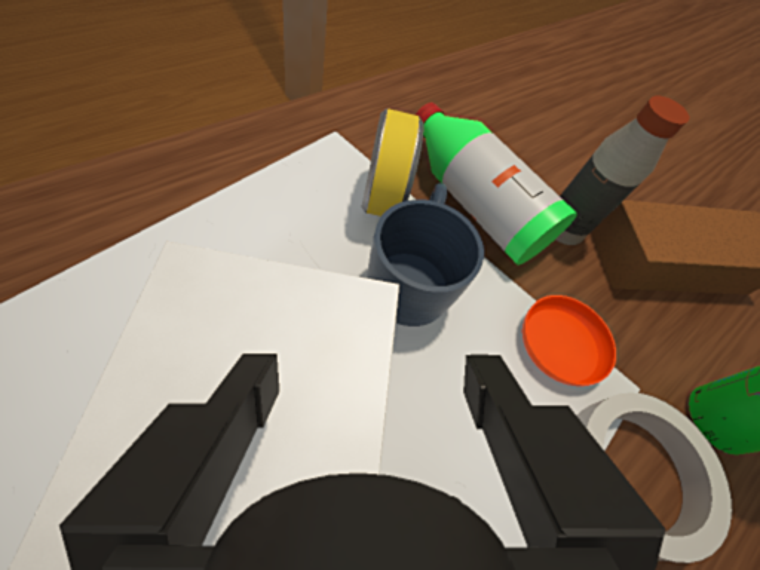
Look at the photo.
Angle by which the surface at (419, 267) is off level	1°
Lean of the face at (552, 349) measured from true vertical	90°
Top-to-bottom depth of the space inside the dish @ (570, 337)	0.5 in
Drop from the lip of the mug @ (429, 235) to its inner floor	2.4 in
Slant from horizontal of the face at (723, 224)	0°
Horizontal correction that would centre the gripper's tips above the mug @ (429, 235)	4.8 in
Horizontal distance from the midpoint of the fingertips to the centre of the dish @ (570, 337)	7.4 in
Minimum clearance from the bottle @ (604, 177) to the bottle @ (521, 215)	0.4 in
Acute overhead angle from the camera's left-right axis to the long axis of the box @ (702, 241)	3°
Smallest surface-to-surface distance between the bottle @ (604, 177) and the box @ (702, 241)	0.2 in
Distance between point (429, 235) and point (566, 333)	5.5 in
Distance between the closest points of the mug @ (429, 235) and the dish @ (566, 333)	2.3 in
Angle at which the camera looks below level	58°
